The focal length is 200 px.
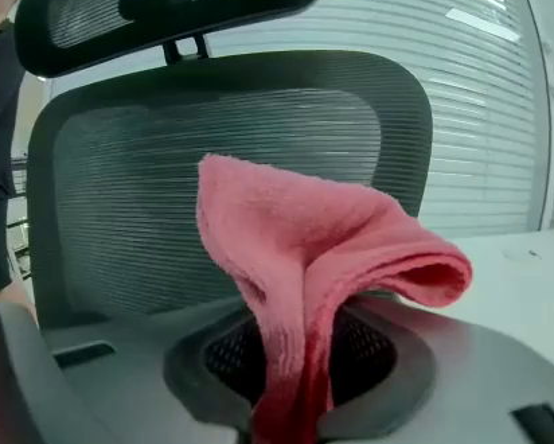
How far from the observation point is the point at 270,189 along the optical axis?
8.5 centimetres

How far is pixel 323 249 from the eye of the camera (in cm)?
9.3

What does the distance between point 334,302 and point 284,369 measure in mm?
37

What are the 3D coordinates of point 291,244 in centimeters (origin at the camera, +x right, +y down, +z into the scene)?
(0.6, 1.0, 9.2)

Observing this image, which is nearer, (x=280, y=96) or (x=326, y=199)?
(x=326, y=199)

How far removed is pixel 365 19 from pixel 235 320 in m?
0.37

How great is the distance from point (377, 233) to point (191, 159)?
0.18 meters

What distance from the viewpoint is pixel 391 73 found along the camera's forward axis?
133 millimetres

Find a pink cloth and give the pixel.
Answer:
(305, 242)

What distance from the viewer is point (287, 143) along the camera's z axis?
17.9 cm

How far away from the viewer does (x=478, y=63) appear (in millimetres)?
164

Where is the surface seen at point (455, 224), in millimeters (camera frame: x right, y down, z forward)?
(281, 14, 253)

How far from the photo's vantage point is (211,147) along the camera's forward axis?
7.49 inches

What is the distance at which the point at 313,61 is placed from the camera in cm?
15.1

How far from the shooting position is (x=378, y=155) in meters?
0.16

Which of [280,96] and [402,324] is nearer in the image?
[402,324]

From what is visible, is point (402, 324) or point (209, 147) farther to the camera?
point (209, 147)
